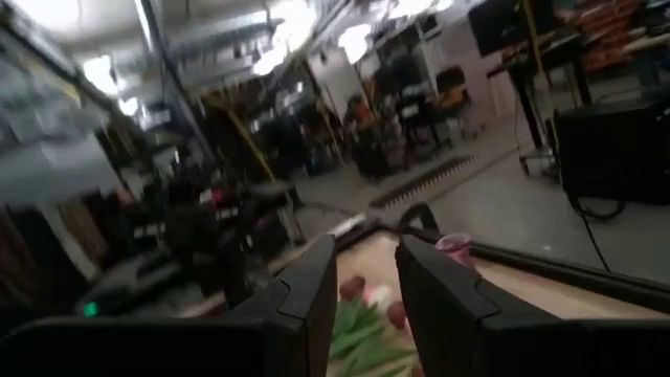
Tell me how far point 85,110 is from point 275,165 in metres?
2.479

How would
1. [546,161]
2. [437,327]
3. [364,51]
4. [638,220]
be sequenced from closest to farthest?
[437,327], [638,220], [546,161], [364,51]

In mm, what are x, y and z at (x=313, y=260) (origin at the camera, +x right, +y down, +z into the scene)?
(-6, 17, 83)

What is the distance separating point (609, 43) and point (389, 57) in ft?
9.077

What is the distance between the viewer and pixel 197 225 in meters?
0.535

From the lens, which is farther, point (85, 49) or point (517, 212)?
point (85, 49)

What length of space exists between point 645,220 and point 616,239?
205 millimetres

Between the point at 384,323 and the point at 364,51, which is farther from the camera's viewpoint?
the point at 364,51

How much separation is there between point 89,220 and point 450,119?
15.962 feet

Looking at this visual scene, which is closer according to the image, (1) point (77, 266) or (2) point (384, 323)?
(2) point (384, 323)

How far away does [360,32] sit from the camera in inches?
189.48

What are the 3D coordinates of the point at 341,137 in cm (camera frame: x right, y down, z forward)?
(5.7, -80.7, 522.9)

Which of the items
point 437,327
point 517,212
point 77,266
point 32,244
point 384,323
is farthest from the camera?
point 77,266

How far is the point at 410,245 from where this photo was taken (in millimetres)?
95

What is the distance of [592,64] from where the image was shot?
257.7 cm

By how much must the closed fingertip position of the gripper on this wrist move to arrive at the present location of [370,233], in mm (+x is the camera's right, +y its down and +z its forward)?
(67, 84, 723)

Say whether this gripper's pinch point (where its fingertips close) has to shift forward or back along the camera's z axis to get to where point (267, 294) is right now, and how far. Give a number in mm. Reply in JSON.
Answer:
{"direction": "back", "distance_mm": 43}

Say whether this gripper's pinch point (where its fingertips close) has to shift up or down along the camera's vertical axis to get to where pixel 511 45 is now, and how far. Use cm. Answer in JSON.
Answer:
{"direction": "up", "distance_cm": 109.8}

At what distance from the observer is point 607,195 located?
1972 mm

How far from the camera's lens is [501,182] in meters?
2.924

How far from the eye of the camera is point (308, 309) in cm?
6.1

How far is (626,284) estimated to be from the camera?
36.5 cm

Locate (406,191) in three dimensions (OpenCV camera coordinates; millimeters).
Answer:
(754, 5, 3767)

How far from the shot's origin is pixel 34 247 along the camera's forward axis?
140.68 inches

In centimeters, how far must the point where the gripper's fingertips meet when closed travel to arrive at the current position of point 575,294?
41.1

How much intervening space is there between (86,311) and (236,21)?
13.935ft

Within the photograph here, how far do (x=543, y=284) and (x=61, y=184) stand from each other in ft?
16.089
